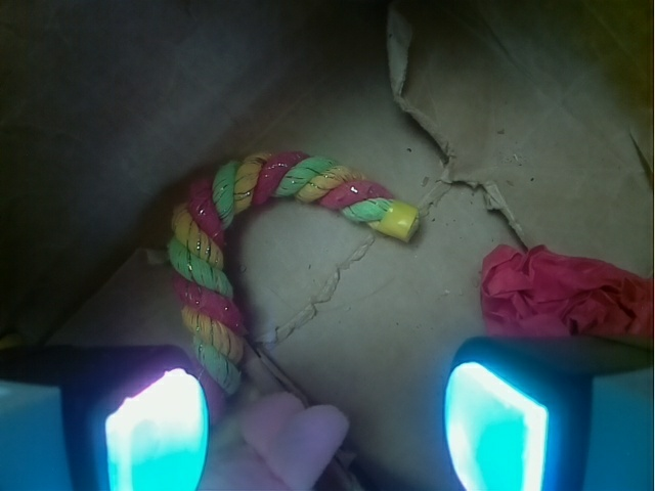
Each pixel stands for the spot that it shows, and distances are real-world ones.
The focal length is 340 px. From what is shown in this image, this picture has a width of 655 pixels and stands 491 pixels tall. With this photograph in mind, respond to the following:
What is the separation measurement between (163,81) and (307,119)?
0.05m

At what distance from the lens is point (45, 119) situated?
3.44 inches

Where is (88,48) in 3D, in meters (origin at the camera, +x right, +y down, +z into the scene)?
(-0.060, -0.054, 0.085)

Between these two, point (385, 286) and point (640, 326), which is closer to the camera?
point (640, 326)

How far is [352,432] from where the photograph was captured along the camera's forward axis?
0.386 feet

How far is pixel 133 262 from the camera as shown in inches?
4.95

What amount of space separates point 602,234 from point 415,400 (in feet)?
0.30

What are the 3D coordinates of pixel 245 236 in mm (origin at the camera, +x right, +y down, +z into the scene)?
(-26, -5, 133)

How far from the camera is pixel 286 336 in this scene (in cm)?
12.5

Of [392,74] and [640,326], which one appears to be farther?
[392,74]

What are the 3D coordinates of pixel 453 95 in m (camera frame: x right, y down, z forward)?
(0.055, -0.059, 0.126)

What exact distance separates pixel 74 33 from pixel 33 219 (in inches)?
2.28

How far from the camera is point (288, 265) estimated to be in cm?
13.0

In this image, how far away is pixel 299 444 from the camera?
0.278 feet

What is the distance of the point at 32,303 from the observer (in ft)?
0.38

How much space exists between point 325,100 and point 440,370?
0.11 meters

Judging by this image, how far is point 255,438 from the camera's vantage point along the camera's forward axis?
0.09m

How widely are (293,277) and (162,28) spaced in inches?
3.59

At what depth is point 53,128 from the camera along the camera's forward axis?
9.1cm

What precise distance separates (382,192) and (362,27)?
7.2 centimetres
